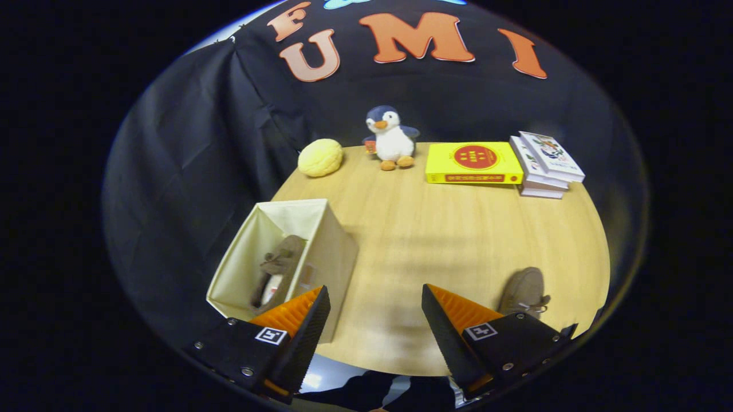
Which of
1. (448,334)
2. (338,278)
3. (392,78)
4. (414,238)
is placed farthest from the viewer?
(392,78)

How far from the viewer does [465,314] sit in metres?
0.086

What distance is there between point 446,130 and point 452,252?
572 mm

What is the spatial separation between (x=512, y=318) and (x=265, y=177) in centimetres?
115.2

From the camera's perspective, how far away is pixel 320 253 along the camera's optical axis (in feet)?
0.853

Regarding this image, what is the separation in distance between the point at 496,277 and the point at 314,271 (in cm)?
32.8

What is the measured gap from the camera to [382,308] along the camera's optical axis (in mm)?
311

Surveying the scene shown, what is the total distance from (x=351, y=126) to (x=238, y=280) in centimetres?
84.1

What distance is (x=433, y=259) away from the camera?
355 millimetres

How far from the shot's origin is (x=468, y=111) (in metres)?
0.537

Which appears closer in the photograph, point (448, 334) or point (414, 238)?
point (448, 334)

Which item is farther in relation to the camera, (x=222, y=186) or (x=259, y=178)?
(x=259, y=178)

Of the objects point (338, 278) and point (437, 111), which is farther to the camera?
point (437, 111)

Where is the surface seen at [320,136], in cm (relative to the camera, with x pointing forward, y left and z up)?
(94.1, 29.4, 49.5)

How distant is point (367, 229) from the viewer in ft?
1.470

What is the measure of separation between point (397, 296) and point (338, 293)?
111 millimetres

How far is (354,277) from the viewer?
1.213 feet

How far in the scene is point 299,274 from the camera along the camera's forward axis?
20.6 centimetres

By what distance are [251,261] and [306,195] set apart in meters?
0.329

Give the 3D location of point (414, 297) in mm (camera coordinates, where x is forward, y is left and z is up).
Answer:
(312, -77, -179)

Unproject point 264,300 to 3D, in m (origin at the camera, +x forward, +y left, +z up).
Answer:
(0.334, 0.247, -0.228)

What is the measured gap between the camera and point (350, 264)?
1.202 ft

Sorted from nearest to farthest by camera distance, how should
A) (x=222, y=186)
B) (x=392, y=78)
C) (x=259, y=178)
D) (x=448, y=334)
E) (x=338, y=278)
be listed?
(x=448, y=334)
(x=338, y=278)
(x=392, y=78)
(x=222, y=186)
(x=259, y=178)
